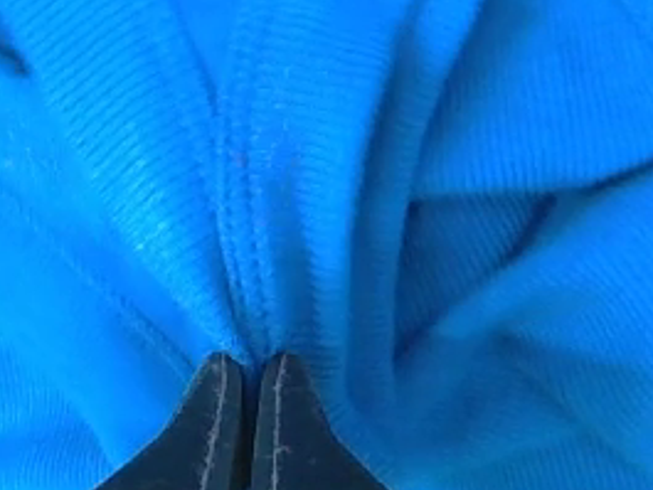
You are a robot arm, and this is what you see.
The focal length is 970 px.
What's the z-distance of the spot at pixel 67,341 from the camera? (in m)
0.187 meters
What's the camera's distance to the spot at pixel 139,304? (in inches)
7.1 inches
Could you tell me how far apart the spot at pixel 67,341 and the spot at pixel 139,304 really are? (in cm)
1.8 centimeters
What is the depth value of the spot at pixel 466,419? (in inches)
6.7 inches
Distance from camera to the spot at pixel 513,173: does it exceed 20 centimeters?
no
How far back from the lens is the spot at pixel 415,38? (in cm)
14.3 centimeters
